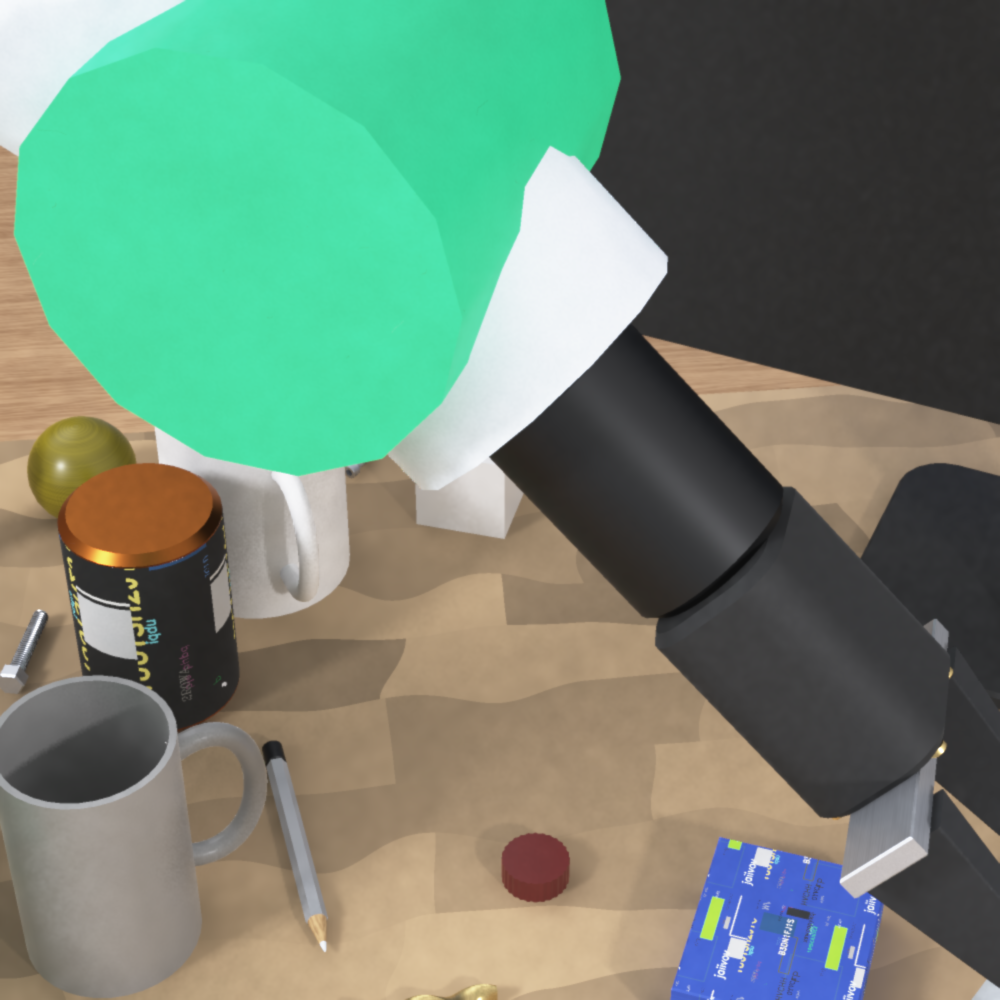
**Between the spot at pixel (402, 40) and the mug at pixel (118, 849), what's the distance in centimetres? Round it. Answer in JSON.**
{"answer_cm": 48}

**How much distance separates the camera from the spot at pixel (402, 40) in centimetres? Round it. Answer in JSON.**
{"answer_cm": 43}

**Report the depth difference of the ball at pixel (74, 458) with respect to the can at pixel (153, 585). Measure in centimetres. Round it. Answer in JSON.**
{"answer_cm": 15}

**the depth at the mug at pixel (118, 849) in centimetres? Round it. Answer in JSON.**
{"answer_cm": 83}

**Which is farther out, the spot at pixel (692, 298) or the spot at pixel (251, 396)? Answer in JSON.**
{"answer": "spot at pixel (692, 298)"}

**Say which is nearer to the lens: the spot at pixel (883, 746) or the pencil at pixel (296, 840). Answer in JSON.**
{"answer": "spot at pixel (883, 746)"}

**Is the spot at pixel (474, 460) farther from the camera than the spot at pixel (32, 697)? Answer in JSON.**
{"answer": false}

